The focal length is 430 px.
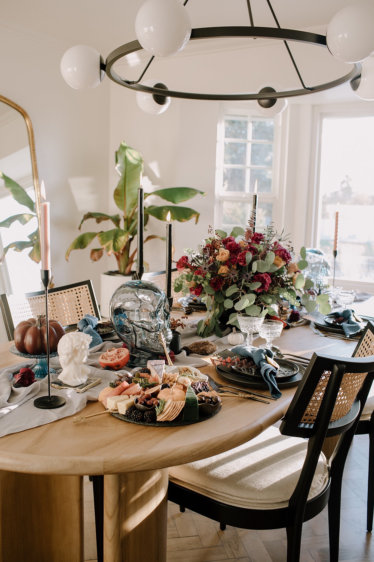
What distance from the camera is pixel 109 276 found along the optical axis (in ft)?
13.0

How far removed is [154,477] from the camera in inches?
43.2

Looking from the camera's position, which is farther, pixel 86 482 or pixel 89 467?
pixel 86 482

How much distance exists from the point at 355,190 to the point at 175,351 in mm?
3227

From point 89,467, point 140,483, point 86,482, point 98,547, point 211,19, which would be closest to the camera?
point 89,467

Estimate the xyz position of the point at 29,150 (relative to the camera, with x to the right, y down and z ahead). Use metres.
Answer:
(-1.34, -1.11, 3.64)

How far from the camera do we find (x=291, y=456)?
51.1 inches

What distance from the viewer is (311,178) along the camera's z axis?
411 centimetres

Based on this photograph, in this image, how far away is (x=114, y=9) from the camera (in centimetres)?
322

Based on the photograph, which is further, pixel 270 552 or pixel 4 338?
pixel 4 338

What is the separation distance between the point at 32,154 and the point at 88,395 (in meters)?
3.09

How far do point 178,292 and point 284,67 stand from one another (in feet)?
7.82

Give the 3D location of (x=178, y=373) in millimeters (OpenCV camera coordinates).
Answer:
(-24, 250, 1154)

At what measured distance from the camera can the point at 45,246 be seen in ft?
3.09

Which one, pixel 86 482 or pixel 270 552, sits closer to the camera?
pixel 270 552

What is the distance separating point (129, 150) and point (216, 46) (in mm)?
1194

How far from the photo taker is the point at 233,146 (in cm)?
417

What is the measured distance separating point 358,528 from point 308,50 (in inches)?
134

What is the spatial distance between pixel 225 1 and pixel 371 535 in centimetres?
330

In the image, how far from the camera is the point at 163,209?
12.2 feet

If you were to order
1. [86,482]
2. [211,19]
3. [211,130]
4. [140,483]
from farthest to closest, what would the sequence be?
1. [211,130]
2. [211,19]
3. [86,482]
4. [140,483]

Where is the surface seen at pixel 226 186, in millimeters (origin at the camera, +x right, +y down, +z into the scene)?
(391, -934, 4219)

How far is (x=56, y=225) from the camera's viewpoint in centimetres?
402
